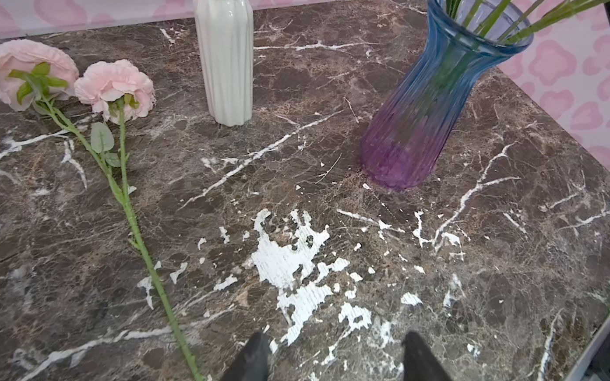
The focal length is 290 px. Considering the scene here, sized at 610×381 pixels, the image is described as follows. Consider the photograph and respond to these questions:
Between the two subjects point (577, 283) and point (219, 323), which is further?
point (577, 283)

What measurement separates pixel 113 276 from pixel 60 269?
46 mm

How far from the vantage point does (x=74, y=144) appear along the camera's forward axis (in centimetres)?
37.8

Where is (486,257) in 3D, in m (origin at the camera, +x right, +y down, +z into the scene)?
(0.246, 0.084, 0.376)

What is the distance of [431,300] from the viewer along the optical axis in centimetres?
33.8

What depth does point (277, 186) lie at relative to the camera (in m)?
0.386

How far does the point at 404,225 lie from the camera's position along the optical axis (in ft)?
1.253

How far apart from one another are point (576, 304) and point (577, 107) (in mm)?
432

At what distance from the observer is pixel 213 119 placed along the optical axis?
42.5 cm

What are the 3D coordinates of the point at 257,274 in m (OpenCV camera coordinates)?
(-0.049, 0.084, 0.329)

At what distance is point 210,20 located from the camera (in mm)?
300

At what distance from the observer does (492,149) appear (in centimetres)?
48.0

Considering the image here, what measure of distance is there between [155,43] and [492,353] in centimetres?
61.5

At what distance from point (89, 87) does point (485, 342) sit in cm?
53.5

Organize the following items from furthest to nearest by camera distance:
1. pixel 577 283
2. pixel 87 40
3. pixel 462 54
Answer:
pixel 87 40
pixel 577 283
pixel 462 54

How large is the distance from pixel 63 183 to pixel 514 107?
732mm

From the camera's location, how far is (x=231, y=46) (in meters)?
0.323

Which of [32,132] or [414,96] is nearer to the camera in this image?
[414,96]

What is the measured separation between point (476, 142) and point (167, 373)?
519 millimetres

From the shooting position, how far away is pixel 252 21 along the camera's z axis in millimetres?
325

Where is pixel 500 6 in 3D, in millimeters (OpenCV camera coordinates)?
(146, -128, 200)

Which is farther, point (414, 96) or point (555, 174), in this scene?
point (555, 174)

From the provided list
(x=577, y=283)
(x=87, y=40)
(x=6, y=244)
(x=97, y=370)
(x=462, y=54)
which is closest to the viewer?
(x=462, y=54)
